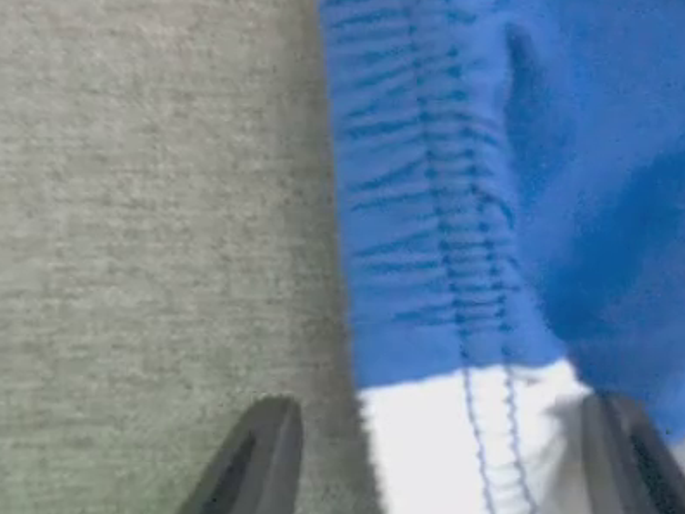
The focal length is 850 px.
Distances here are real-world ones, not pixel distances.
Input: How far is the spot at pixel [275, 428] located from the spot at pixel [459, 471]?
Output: 2.2 centimeters
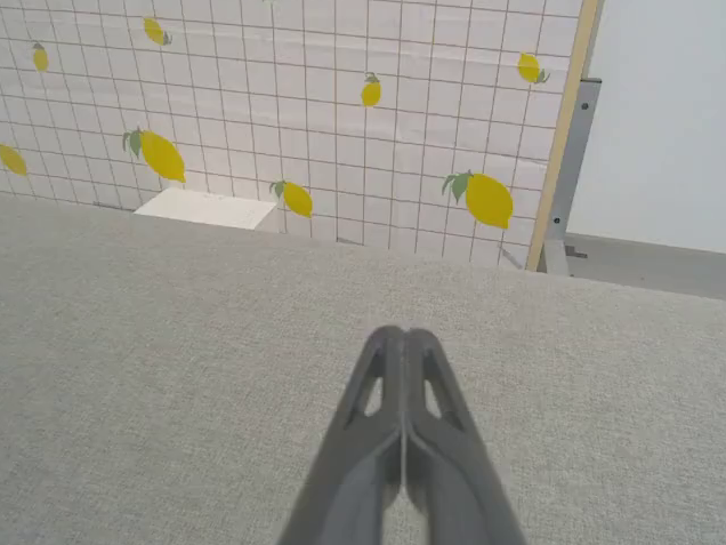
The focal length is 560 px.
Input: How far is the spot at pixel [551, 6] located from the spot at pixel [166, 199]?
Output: 71.8 centimeters
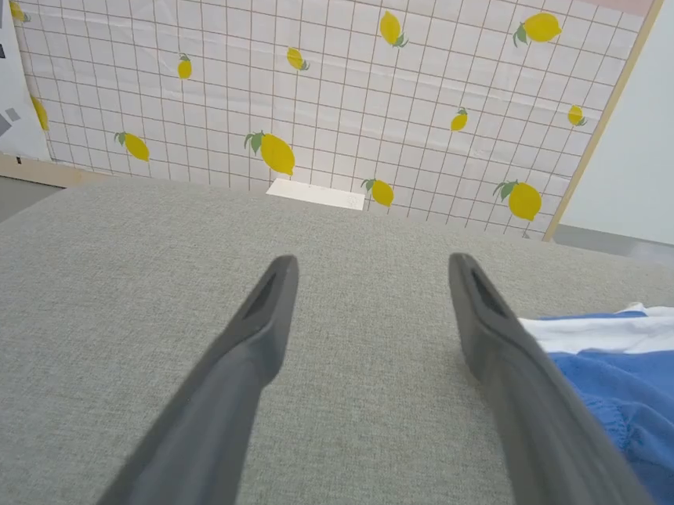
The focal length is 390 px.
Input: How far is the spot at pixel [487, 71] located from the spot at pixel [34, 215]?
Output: 76.4 centimeters
